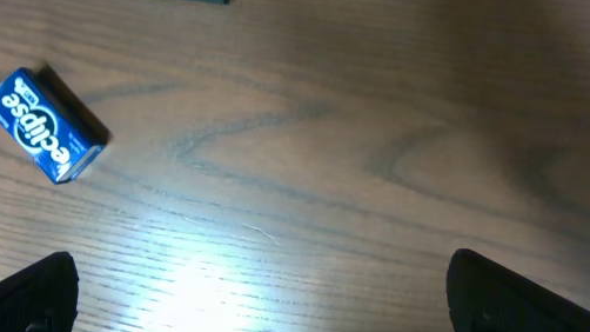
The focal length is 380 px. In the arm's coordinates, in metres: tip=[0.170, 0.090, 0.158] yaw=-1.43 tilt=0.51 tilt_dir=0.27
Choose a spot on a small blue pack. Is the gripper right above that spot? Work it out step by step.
Small blue pack: at (64, 144)
Spot straight below the gripper: (275, 210)
Gap right in the picture ≈ -0.138 m
Gap up in the picture ≈ 0.044 m
Picture right, in the arm's axes = (cos(yaw), sin(yaw)) = (cos(-1.43), sin(-1.43)) = (0.140, -0.990)
Picture up, in the arm's axes = (-sin(yaw), cos(yaw)) = (0.990, 0.140)
Move = gap right × picture right + gap up × picture up = -0.138 × (0.140, -0.990) + 0.044 × (0.990, 0.140) = (0.024, 0.143) m
New position = tip + move = (0.170, 0.090) + (0.024, 0.143) = (0.194, 0.233) m
Distance to move = √(0.024² + 0.143²) = 0.145 m
Lined up (within 0.02 m)? 0.145 ≥ 0.02, so no
